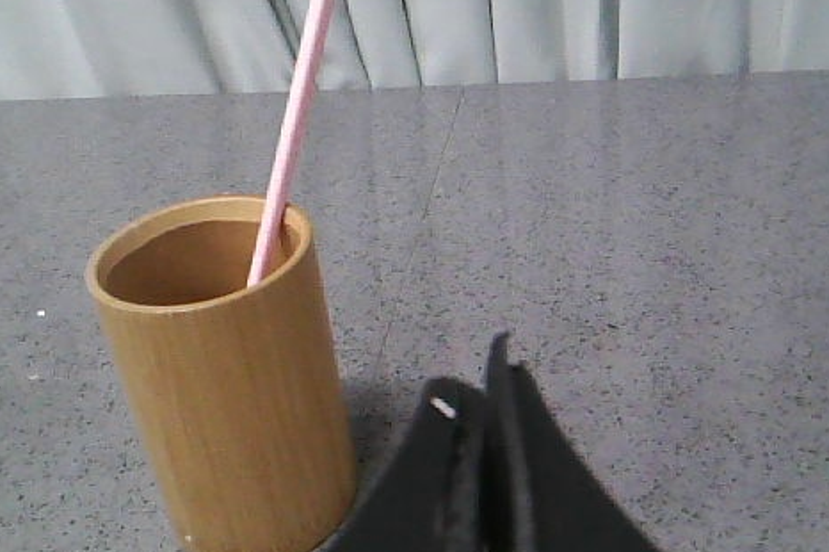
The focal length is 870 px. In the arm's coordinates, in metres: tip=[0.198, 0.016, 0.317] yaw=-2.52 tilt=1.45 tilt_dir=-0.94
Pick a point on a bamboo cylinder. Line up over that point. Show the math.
Bamboo cylinder: pixel (226, 364)
Going straight down, the gripper lands: below the picture
Error right in the picture ≈ -0.098 m
Error up in the picture ≈ 0.156 m
Picture right, in the arm's axes = (cos(yaw), sin(yaw)) = (cos(-2.52), sin(-2.52)) = (-0.813, -0.582)
Picture up, in the arm's axes = (-sin(yaw), cos(yaw)) = (0.582, -0.813)
Move = error right × picture right + error up × picture up = -0.098 × (-0.813, -0.582) + 0.156 × (0.582, -0.813) = (0.170, -0.070) m
New position = tip + move = (0.198, 0.016) + (0.170, -0.070) = (0.368, -0.054) m
Length of the move = √(0.170² + (-0.070)²) = 0.184 m
Lined up before the move (within 0.02 m)? 0.184 ≥ 0.02, so no
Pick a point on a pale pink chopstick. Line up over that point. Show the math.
Pale pink chopstick: pixel (301, 93)
Going straight down, the gripper lands: below the picture
Error right in the picture ≈ -0.070 m
Error up in the picture ≈ 0.235 m
Picture right, in the arm's axes = (cos(yaw), sin(yaw)) = (cos(-2.52), sin(-2.52)) = (-0.813, -0.582)
Picture up, in the arm's axes = (-sin(yaw), cos(yaw)) = (0.582, -0.813)
Move = error right × picture right + error up × picture up = -0.070 × (-0.813, -0.582) + 0.235 × (0.582, -0.813) = (0.194, -0.150) m
New position = tip + move = (0.198, 0.016) + (0.194, -0.150) = (0.392, -0.134) m
Length of the move = √(0.194² + (-0.150)²) = 0.245 m
Lined up before the move (within 0.02 m)? 0.245 ≥ 0.02, so no
